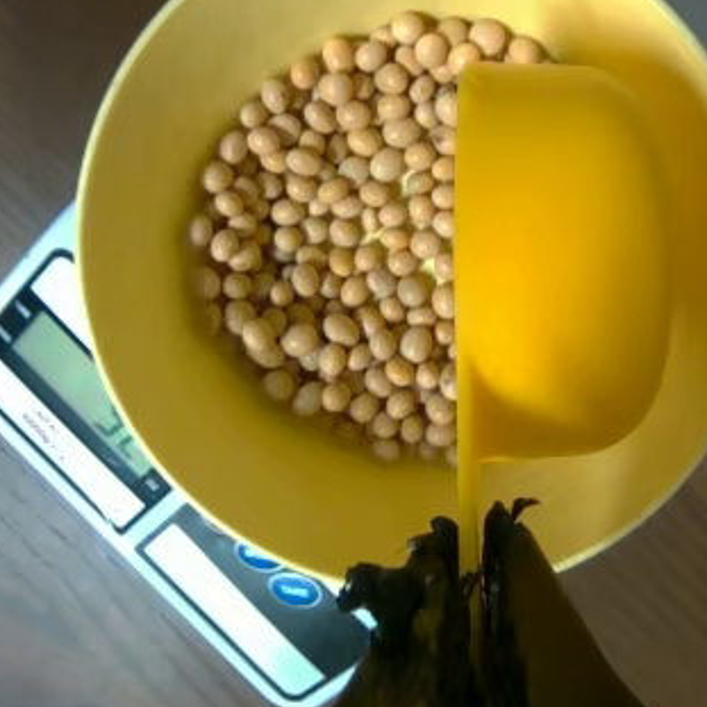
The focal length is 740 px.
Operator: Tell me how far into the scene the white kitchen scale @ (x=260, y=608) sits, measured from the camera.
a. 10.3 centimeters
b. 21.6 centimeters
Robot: b. 21.6 centimeters
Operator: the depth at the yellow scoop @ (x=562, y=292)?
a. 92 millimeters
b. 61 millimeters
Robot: a. 92 millimeters
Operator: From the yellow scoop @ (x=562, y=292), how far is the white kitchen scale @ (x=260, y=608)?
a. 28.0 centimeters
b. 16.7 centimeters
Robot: b. 16.7 centimeters
